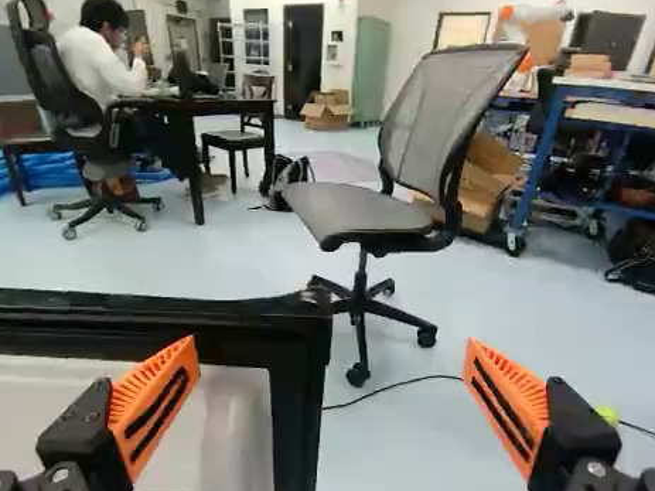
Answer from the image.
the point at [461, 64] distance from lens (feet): 3.7
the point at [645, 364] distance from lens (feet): 4.3
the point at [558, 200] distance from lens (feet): 6.8
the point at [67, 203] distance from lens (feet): 8.4
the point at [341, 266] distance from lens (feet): 6.3
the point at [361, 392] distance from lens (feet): 3.6
